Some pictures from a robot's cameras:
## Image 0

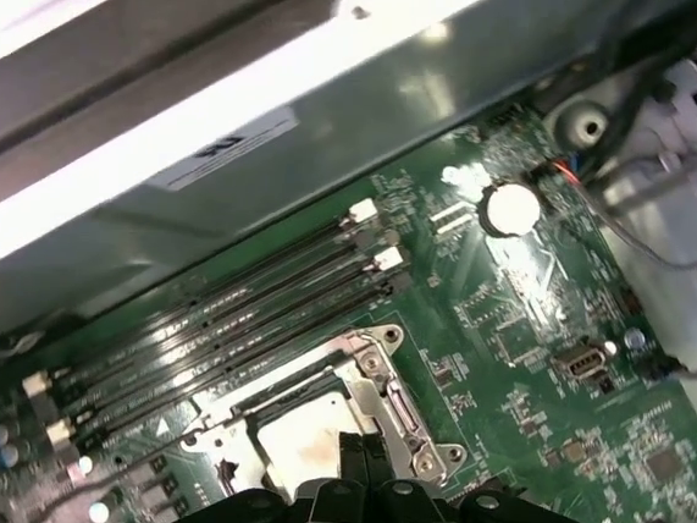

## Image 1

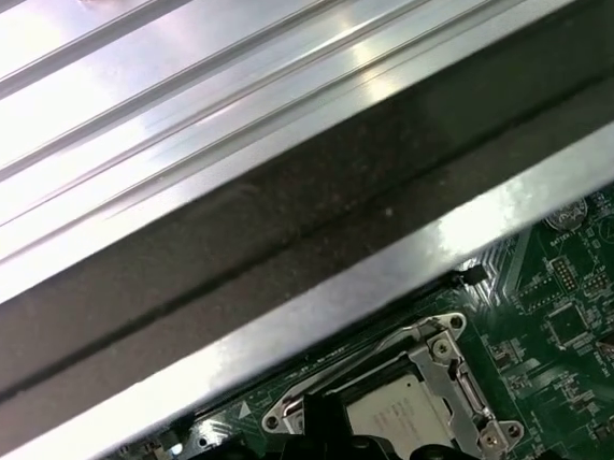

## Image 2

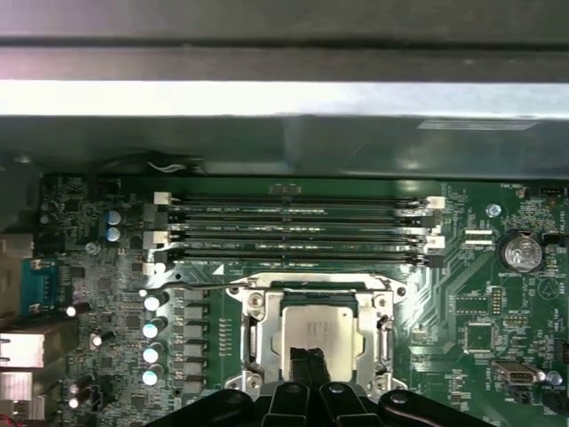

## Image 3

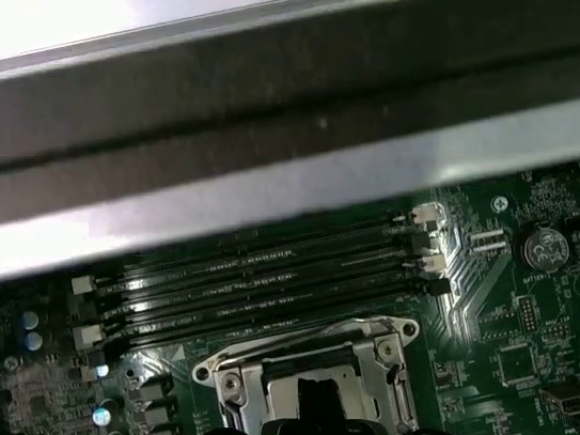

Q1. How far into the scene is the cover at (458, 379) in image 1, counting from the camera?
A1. Around 185 mm.

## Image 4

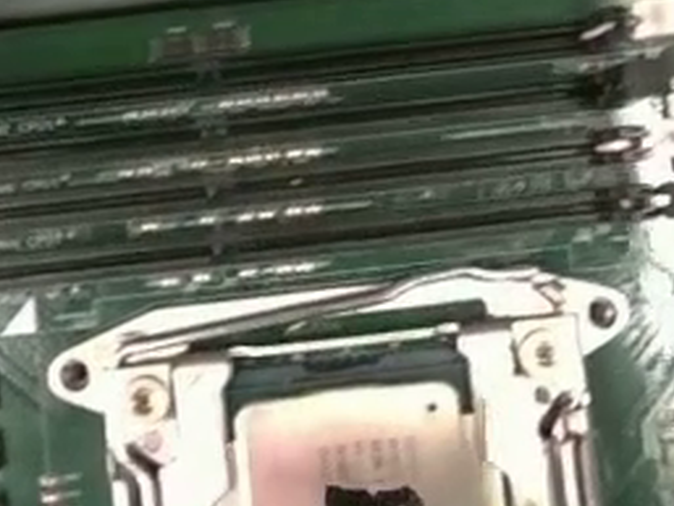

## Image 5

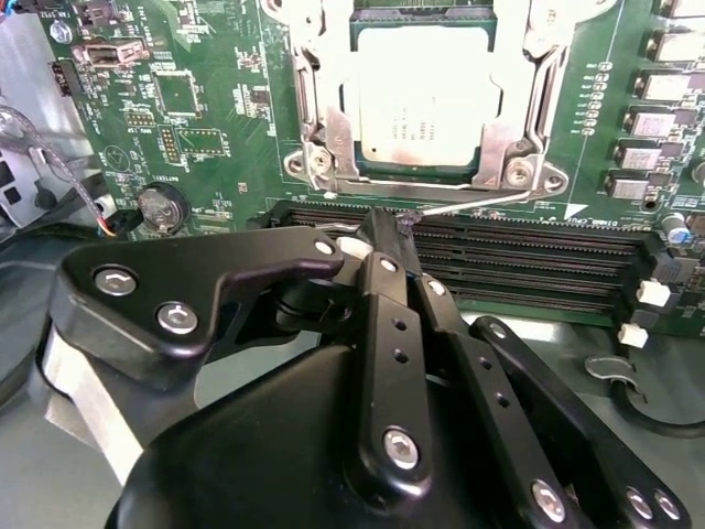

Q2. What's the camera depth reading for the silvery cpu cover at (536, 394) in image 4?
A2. 184 mm.

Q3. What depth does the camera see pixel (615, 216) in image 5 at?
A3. It's roughly 151 mm from the lens.

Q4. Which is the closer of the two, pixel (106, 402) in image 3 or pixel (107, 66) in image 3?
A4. Looks like pixel (107, 66) in image 3.

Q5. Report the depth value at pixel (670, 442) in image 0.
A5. 202 mm or so.

